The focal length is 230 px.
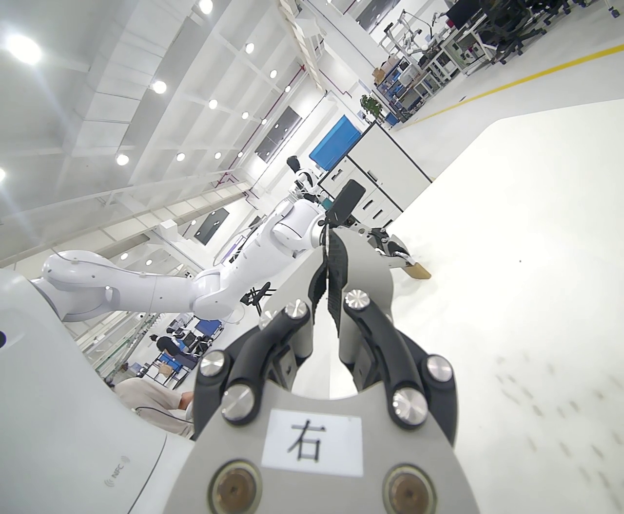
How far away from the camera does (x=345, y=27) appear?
4331 millimetres

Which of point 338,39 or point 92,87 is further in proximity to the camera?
point 338,39

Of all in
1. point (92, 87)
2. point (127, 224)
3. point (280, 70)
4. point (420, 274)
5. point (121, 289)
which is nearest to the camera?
point (420, 274)

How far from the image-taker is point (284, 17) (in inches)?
161.69

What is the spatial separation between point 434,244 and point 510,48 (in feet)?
14.531

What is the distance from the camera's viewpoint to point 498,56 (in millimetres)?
3126

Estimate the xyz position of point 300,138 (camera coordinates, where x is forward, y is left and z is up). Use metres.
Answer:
(5.888, 0.342, 2.822)

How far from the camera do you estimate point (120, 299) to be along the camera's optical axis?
1.444ft

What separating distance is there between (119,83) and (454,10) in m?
4.927

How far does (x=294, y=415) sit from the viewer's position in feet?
0.205

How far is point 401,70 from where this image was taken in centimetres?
485.9

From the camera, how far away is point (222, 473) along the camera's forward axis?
52mm

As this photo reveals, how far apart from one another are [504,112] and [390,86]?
3708 millimetres

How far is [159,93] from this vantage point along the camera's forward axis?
314.4cm

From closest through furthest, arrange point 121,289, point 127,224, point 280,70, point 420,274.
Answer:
point 420,274
point 121,289
point 127,224
point 280,70

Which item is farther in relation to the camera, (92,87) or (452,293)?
(92,87)

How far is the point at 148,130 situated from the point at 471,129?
452.7 centimetres

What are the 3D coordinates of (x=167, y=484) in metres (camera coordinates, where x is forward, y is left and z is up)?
(0.284, 0.203, -0.327)

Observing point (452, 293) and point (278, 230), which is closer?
point (452, 293)

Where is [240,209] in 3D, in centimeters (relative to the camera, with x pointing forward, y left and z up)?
(586.9, 186.7, 100.9)

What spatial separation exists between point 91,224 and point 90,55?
2.836 metres

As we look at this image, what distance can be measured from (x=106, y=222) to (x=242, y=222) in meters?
2.761

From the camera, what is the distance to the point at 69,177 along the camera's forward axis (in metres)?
2.949
